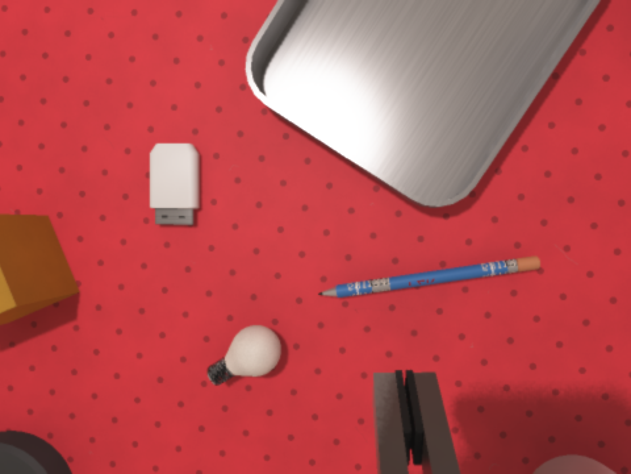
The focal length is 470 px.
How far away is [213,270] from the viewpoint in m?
0.313

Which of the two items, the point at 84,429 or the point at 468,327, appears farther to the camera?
the point at 84,429

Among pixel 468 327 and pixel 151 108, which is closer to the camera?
pixel 468 327

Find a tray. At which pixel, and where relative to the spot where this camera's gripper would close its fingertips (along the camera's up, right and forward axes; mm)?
(412,80), offset (135, 38, 169)

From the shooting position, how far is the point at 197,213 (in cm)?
31.3

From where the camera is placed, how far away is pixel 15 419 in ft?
1.099

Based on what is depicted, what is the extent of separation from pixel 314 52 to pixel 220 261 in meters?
0.147

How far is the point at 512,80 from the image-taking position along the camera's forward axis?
0.919 feet

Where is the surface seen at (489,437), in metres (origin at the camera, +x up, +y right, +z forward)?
(-0.127, 0.110, 0.291)

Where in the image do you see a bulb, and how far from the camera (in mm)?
(247, 356), 279 mm

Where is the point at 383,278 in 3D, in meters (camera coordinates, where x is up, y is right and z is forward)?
(-0.026, 0.043, 0.292)

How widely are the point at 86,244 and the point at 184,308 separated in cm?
7.9

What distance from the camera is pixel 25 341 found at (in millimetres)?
332

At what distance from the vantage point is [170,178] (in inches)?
11.98

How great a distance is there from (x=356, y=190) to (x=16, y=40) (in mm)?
249

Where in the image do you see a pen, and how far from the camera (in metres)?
(434, 277), 0.285 metres

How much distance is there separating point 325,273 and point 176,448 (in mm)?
154

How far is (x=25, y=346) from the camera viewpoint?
1.091ft

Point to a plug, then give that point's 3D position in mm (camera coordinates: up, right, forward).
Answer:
(175, 183), at (34, -88, 304)

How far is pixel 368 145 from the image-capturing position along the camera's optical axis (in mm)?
293
